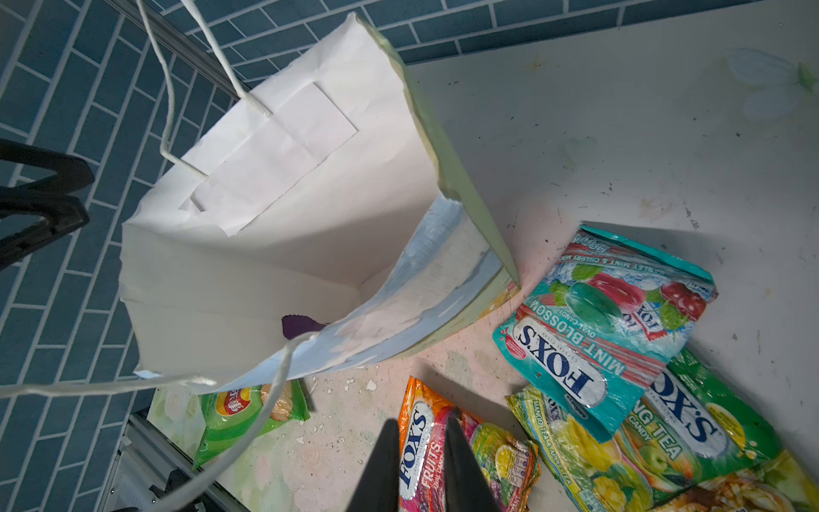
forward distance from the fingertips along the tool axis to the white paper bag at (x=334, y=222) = 19.8 cm
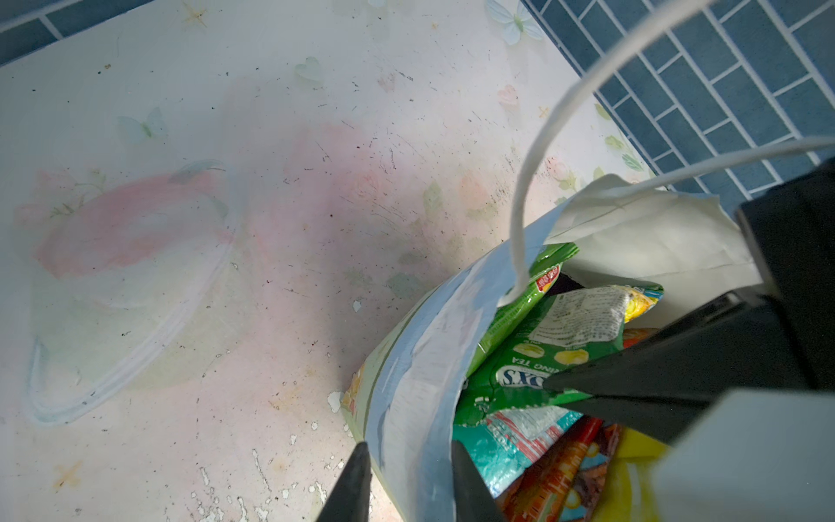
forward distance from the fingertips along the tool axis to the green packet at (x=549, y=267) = 12.0 cm
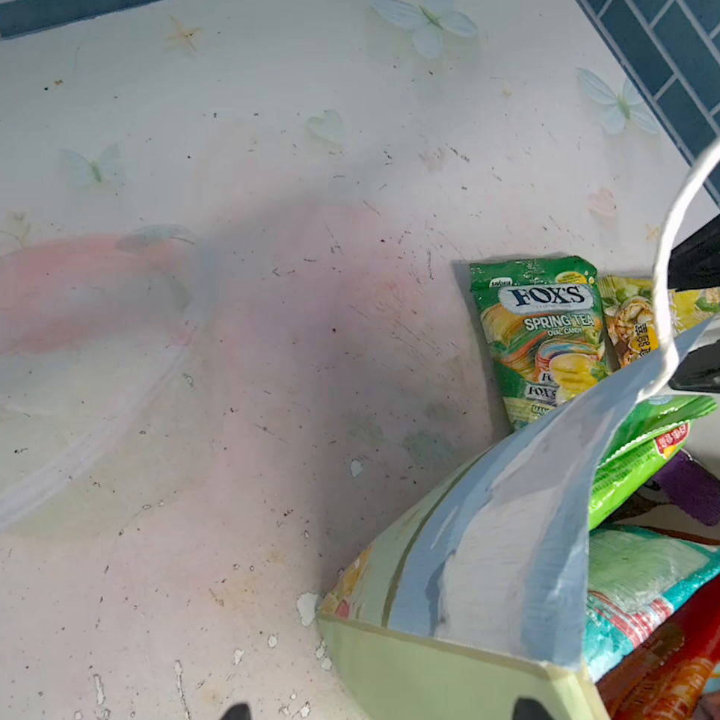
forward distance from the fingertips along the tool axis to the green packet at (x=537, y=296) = 37.2 cm
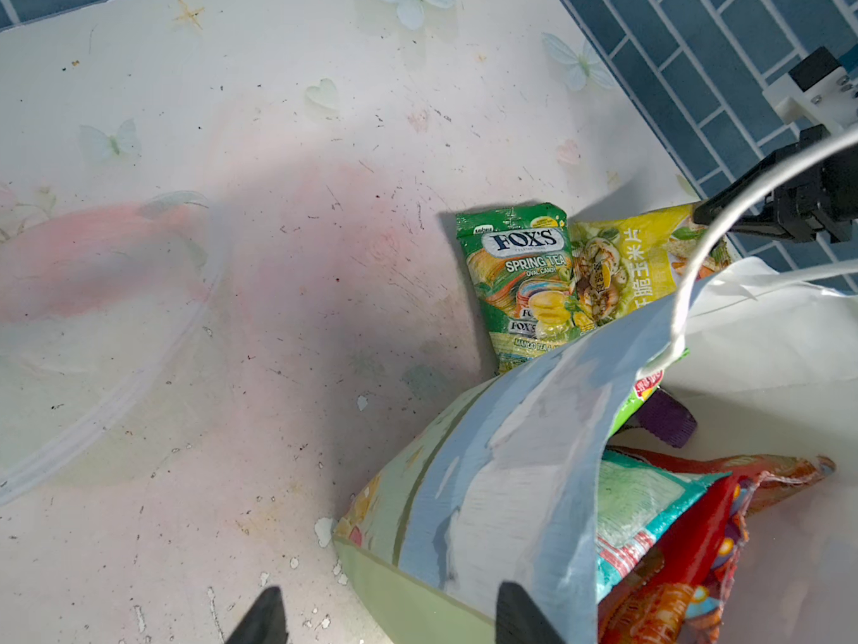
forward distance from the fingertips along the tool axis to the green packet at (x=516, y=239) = 35.5 cm
